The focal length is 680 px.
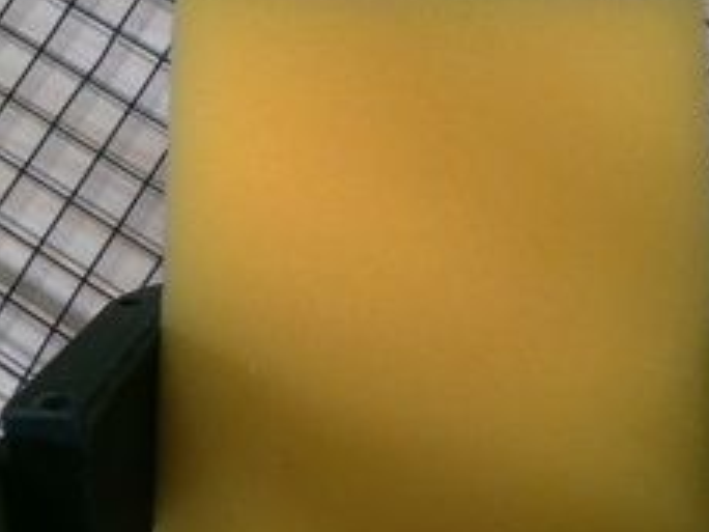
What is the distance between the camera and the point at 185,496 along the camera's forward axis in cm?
7.8

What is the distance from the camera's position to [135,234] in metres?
0.15

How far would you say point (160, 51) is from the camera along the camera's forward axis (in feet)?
0.51

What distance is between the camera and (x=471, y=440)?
0.08 metres

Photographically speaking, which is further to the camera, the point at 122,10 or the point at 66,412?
the point at 122,10

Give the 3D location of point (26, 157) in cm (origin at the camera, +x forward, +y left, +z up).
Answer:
(15.5, 7.5, 2.5)

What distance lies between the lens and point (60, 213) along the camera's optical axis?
15.2 cm

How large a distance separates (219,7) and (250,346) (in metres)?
0.04

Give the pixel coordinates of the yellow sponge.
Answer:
[443,306]

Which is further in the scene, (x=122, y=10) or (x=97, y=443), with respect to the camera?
(x=122, y=10)

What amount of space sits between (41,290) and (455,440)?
0.11 meters

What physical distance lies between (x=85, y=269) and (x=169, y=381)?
0.08 metres

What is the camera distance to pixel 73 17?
0.16 meters

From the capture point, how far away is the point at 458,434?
7.8 cm

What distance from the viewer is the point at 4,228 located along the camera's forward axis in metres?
0.15

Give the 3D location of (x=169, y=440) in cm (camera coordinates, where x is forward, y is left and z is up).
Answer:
(7.9, 2.2, -2.0)

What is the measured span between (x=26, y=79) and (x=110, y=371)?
0.11 m
